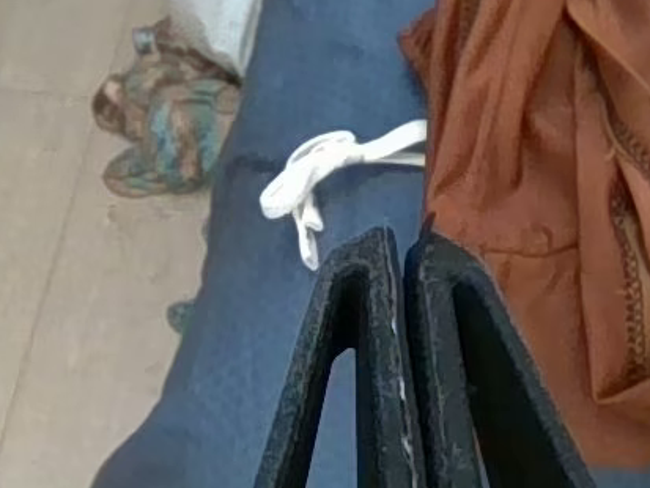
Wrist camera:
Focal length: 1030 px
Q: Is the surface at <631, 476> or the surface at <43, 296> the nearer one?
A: the surface at <631, 476>
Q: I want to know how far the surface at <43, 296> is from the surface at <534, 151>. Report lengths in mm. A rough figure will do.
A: 833 mm
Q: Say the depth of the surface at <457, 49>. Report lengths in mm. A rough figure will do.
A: 474 mm
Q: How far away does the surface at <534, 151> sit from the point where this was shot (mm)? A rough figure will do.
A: 445 mm
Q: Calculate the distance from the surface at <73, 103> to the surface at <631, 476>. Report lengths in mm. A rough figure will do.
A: 1043 mm
